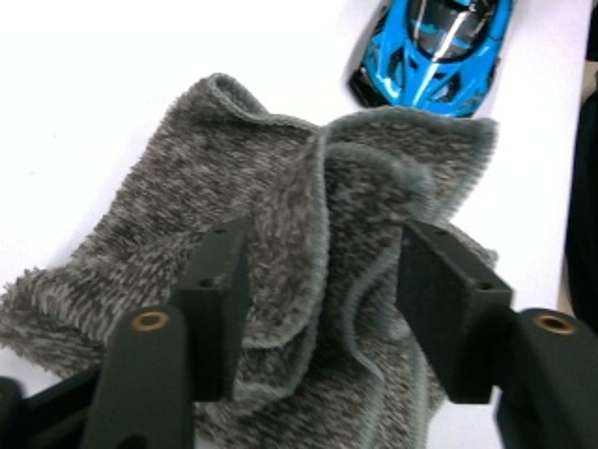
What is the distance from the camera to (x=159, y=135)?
19.1cm

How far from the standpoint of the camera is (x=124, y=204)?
0.588 feet

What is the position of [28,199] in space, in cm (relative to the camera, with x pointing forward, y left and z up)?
(17.8, 12.1, 1.1)

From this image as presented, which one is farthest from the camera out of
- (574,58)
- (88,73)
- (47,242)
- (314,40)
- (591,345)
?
(574,58)

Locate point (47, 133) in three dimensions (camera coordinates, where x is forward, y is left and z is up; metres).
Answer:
(0.188, 0.119, 0.043)

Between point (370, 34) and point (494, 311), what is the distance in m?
0.202

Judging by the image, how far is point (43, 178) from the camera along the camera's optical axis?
0.182 m

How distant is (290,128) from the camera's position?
189 millimetres

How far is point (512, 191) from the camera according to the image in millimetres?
214

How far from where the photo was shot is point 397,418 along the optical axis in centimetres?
14.6

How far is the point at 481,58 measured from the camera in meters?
0.215

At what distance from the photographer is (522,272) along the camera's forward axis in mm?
200

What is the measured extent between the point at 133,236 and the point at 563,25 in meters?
0.282

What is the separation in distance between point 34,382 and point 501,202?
8.98 inches

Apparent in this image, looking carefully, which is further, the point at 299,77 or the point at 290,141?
the point at 299,77

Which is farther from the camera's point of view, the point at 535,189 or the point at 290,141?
the point at 535,189

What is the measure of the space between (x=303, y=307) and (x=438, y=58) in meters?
0.160
